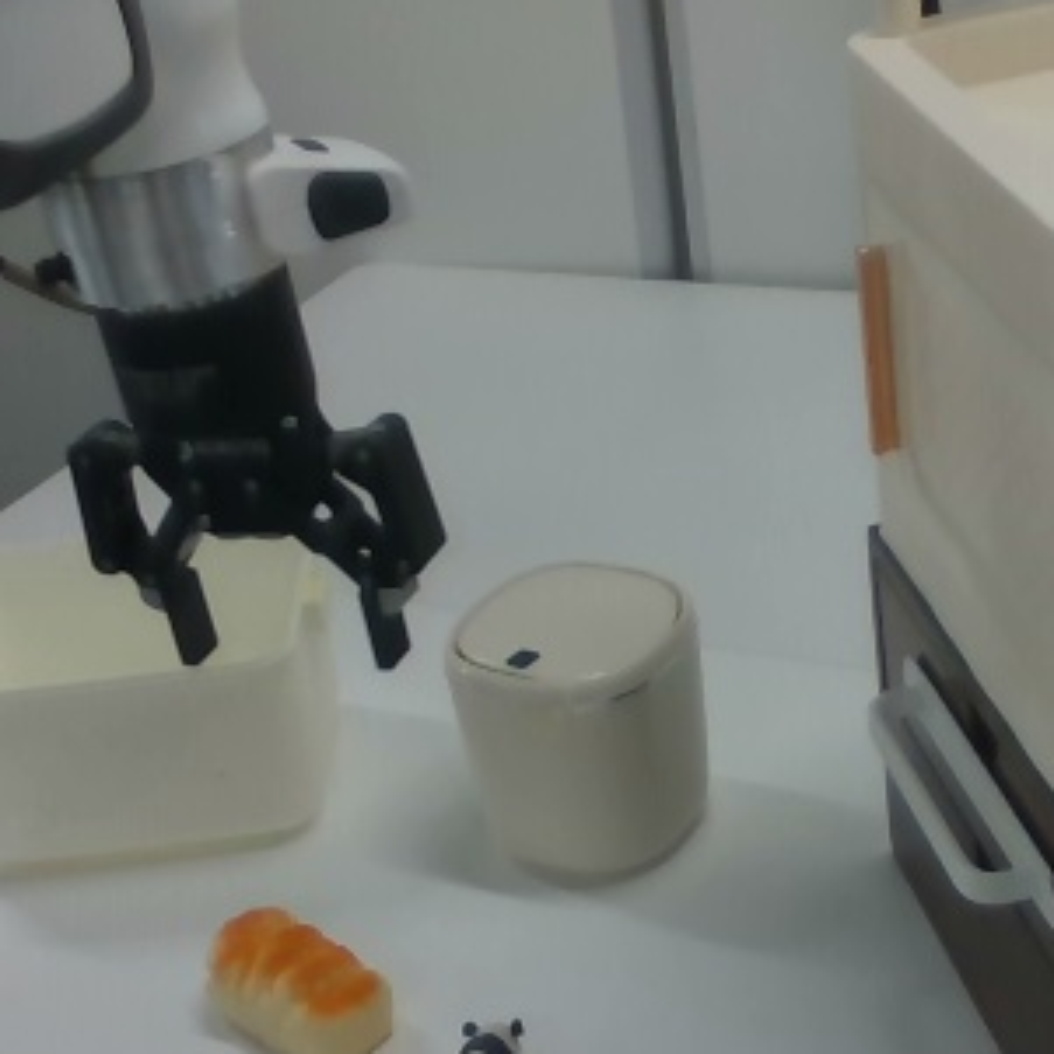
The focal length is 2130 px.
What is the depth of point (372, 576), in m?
0.834
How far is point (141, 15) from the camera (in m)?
0.712
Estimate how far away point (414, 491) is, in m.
0.826
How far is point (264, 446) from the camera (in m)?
0.819
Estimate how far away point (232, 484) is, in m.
0.834
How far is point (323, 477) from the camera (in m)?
0.824
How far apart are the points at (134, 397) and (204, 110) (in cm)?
11.4
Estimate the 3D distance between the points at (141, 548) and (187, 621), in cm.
3.5
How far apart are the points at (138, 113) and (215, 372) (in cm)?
9.9
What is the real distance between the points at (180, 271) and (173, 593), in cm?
16.1
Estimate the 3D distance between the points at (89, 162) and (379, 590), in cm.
19.7
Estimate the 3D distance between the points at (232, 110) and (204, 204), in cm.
3.5
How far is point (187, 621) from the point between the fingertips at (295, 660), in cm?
4.8
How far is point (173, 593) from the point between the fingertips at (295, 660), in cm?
5.7
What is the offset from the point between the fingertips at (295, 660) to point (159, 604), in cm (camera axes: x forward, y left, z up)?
-0.1, 5.7, 2.3
